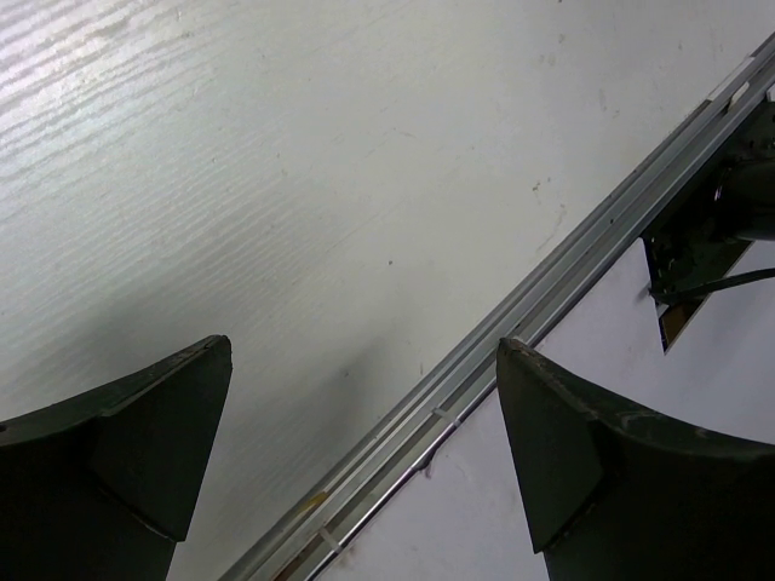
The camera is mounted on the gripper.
Do we move right or left to line up with the metal rail?

left

Work out how far the metal rail is from the camera's viewpoint. Measure in cm.

24.8 centimeters

